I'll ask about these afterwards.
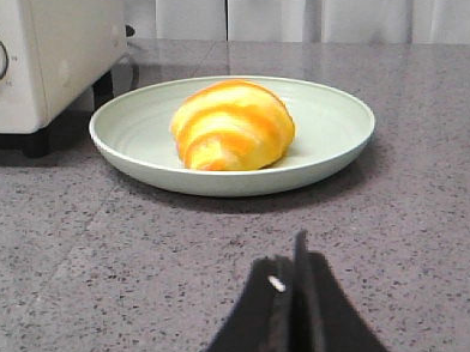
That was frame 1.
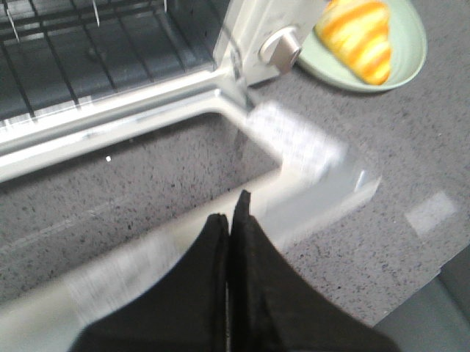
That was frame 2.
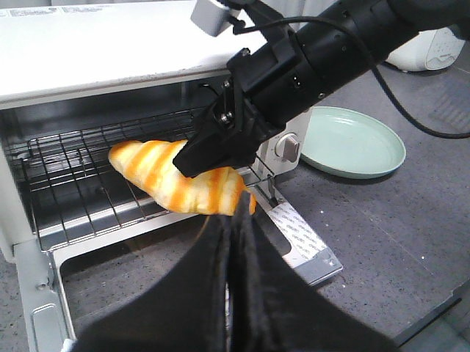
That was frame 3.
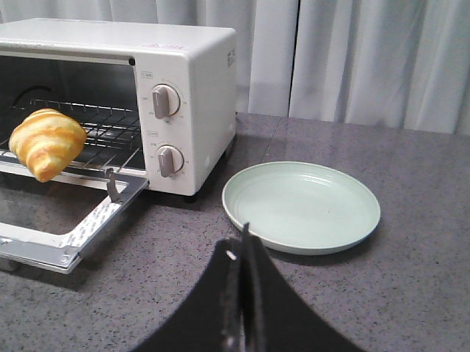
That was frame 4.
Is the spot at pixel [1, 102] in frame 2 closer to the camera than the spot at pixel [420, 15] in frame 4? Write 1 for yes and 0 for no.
1
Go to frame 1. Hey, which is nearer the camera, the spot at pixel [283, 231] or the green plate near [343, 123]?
spot at pixel [283, 231]
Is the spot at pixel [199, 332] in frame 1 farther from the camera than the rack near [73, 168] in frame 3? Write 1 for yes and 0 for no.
0
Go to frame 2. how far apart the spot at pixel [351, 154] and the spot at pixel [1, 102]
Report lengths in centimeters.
30.5
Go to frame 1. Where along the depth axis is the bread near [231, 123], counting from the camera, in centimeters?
36.7
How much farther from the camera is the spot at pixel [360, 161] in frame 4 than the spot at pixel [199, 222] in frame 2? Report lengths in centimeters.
32.7
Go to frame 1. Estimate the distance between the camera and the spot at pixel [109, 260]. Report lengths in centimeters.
30.7
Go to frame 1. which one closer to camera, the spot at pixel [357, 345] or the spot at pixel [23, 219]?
spot at pixel [357, 345]
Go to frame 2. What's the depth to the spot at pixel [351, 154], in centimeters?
36.3
